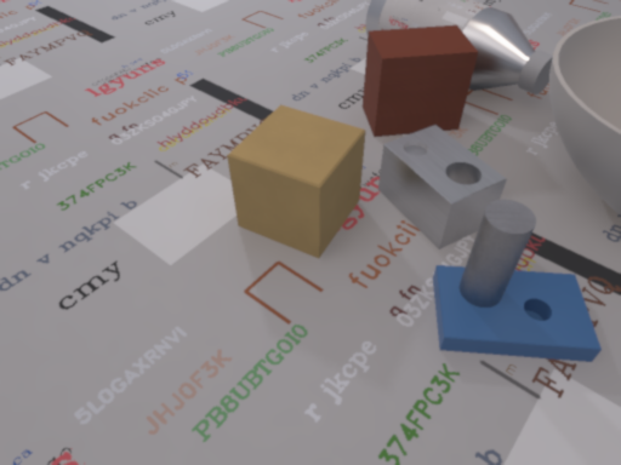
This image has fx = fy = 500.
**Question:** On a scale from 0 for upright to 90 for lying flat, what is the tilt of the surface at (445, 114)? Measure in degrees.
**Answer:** 0 deg

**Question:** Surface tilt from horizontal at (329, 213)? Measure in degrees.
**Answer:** 90 deg

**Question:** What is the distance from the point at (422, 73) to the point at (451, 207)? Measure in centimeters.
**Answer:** 11.8 centimeters

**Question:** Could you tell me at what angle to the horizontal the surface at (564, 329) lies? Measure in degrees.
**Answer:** 0 deg

